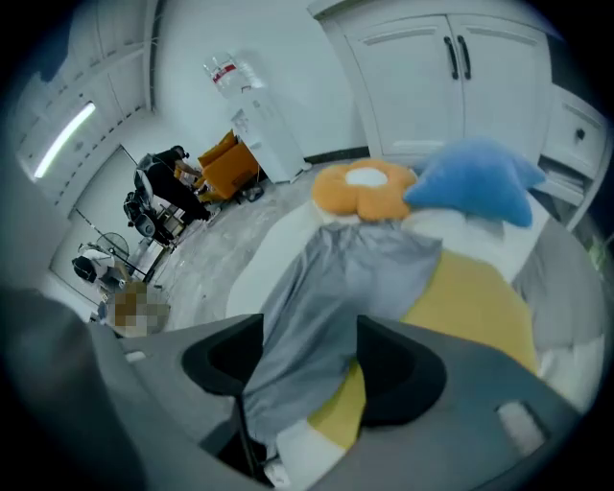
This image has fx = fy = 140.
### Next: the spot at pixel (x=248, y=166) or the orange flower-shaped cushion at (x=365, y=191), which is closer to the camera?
the orange flower-shaped cushion at (x=365, y=191)

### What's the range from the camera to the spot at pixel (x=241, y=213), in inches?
53.5 inches

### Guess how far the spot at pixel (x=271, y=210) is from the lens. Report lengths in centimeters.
108.3 centimeters

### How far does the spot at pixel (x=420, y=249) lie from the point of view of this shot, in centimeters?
22.0 centimeters

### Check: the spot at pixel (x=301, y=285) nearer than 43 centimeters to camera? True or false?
true

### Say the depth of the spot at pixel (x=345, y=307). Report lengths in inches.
7.5 inches

